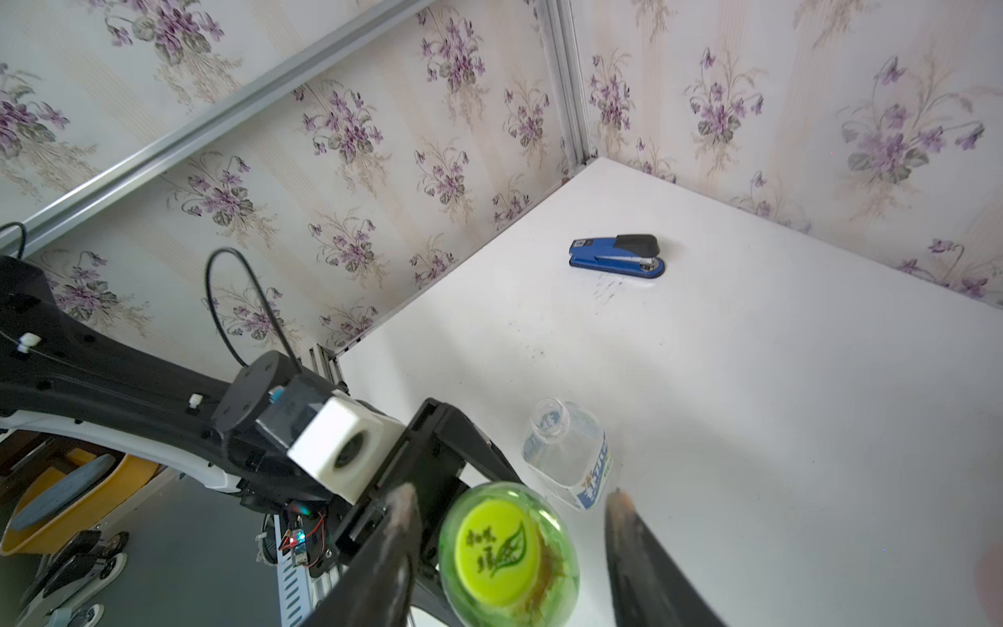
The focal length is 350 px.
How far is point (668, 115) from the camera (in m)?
0.619
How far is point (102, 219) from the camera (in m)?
0.489
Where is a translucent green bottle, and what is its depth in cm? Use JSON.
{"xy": [506, 549], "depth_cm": 11.6}
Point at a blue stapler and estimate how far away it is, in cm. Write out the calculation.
Pixel: (625, 253)
Endpoints: (570, 256), (657, 256)
Span in pixels = 657 − 570 = 87 px
Actual span ≈ 14.0 cm
Depth = focal length × actual span ÷ span in pixels = 350 × 14.0 ÷ 87 = 56.3 cm
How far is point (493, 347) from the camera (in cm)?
58.4
